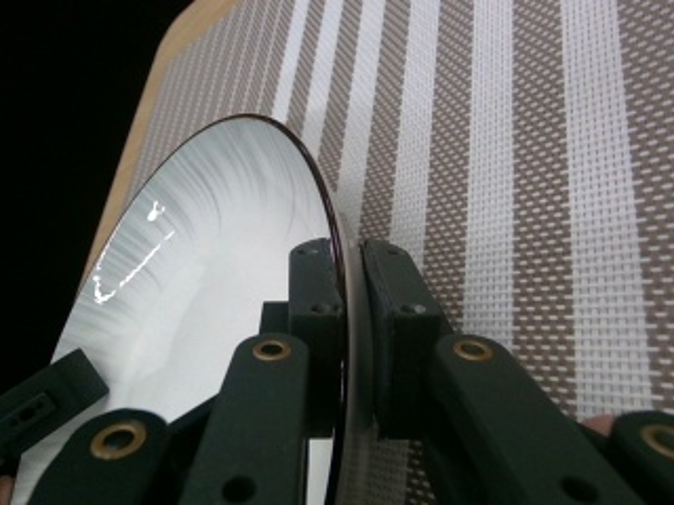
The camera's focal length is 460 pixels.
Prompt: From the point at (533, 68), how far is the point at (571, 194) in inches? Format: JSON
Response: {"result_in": 1.4}

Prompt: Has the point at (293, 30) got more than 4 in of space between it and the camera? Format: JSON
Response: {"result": true}

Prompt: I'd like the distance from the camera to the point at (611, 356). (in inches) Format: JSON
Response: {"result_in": 3.3}

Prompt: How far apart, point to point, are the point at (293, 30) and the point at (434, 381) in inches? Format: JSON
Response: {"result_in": 7.2}

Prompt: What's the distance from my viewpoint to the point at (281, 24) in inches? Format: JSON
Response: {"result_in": 8.5}

